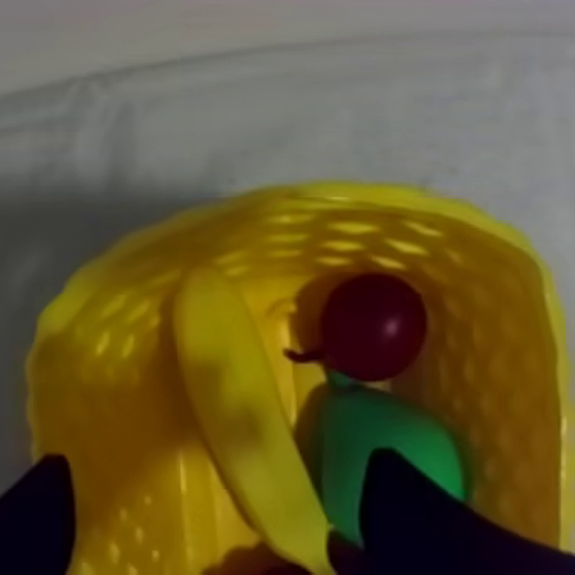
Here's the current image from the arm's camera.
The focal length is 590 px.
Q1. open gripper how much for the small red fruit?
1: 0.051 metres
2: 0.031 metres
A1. 1: 0.051 metres

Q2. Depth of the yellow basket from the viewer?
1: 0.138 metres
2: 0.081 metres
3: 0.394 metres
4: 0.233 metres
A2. 4: 0.233 metres

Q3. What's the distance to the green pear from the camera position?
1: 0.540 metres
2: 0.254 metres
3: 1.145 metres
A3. 2: 0.254 metres

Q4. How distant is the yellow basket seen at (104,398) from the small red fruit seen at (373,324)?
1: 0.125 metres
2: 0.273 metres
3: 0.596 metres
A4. 1: 0.125 metres

